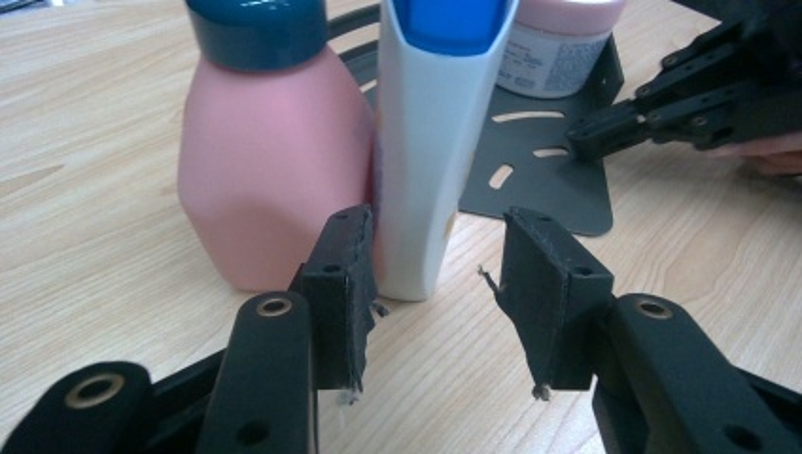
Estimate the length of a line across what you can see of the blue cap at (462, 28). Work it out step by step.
True size: about 2.2 cm
Endpoints: (401, 28), (500, 28)
Size in the image = 500 - 401 = 99 px
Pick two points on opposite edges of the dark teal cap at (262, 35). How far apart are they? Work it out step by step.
True size: about 3.7 cm
Endpoints: (195, 35), (326, 35)
Size in the image = 326 - 195 = 131 px
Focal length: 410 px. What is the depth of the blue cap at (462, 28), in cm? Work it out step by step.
Depth = focal length * true size / size in the image = 410 * 2.2 / 99 = 9.1 cm
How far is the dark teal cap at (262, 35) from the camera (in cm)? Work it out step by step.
Depth = focal length * true size / size in the image = 410 * 3.7 / 131 = 11.6 cm
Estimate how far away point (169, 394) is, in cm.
6.3
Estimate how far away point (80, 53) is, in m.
0.299
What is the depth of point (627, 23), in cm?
40.6
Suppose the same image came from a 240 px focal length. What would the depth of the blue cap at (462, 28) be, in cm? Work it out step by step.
Depth = focal length * true size / size in the image = 240 * 2.2 / 99 = 5.3 cm
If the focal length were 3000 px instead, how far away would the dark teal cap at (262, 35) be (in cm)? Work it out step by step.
Depth = focal length * true size / size in the image = 3000 * 3.7 / 131 = 84.7 cm
